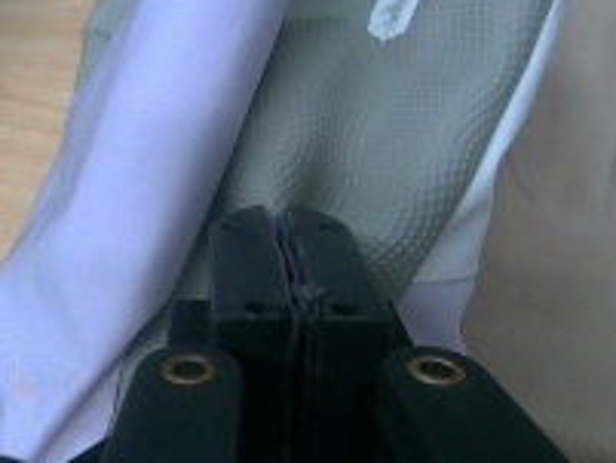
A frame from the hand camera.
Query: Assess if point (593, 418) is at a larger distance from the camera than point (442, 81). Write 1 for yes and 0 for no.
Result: 1
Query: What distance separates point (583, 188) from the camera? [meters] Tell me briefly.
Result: Looks like 0.214 meters.
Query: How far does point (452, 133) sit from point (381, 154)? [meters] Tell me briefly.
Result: Somewhere around 0.012 meters.
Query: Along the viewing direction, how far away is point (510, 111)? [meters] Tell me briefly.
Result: Approximately 0.116 meters.
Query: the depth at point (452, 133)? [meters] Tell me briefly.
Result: Roughly 0.113 meters from the viewpoint.
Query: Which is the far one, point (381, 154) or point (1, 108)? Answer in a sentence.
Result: It would be point (1, 108).
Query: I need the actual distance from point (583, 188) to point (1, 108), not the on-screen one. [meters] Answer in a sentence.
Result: My estimate is 0.236 meters.
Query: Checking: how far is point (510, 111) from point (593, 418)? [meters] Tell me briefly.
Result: 0.098 meters
